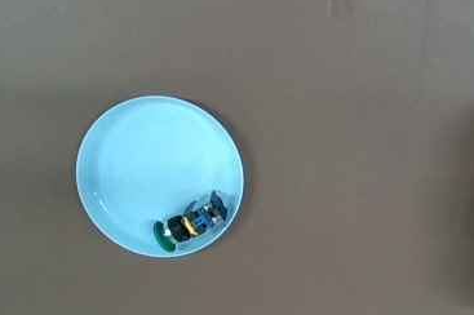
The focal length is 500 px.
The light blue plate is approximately 7.4 inches in width.
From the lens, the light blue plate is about 22.4 inches away.
